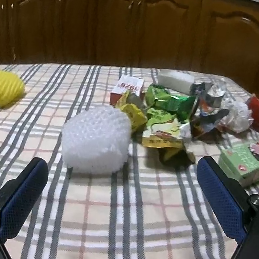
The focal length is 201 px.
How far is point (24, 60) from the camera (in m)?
1.317
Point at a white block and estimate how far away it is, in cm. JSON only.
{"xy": [176, 82], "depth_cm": 41.7}
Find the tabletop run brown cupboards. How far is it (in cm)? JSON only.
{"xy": [130, 27], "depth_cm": 126.0}
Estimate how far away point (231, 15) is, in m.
0.722
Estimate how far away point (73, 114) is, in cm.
32.4
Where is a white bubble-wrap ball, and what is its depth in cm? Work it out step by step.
Location: (96, 139)
Edges: (61, 140), (131, 140)
Size in pixels = 131 - 61 = 70 px
True size ≈ 7.6 cm
Distance from the camera = focal length * true size / size in pixels = 201 * 7.6 / 70 = 21.8 cm
